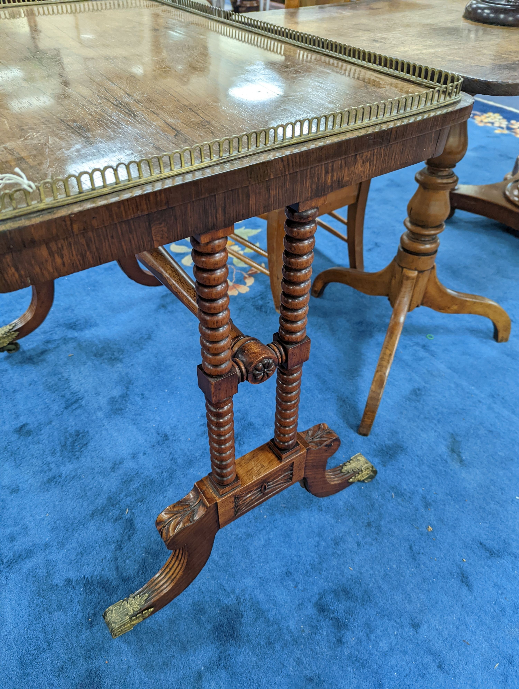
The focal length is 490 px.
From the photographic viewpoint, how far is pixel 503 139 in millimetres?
2965

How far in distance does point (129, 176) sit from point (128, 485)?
847 millimetres

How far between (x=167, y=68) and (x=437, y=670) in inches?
45.1

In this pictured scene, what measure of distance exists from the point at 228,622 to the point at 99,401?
672mm

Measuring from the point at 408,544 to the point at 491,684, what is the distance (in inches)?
10.7

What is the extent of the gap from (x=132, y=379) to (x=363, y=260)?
3.28 feet

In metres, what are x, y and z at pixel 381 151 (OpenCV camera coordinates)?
(0.16, -0.26, 0.66)

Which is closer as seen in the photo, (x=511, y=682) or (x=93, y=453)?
(x=511, y=682)

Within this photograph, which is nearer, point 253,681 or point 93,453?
point 253,681

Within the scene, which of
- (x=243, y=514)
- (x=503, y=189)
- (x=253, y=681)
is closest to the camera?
(x=253, y=681)

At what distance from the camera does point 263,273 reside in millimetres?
1749

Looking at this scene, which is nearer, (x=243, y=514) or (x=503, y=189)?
(x=243, y=514)

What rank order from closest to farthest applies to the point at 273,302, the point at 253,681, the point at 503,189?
the point at 253,681 < the point at 273,302 < the point at 503,189

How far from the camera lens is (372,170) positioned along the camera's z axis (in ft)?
2.22

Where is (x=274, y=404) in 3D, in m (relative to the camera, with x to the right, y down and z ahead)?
(0.04, 0.16, 1.36)

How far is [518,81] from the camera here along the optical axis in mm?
885

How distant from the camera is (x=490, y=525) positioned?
43.2 inches

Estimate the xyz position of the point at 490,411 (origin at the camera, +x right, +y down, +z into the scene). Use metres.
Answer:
(0.63, 0.18, 1.35)

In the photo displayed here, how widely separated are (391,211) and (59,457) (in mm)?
1761

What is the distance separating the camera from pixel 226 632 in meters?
0.93

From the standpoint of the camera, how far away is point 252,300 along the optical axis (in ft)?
5.65

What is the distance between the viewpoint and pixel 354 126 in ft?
2.00

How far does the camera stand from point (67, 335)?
156 centimetres
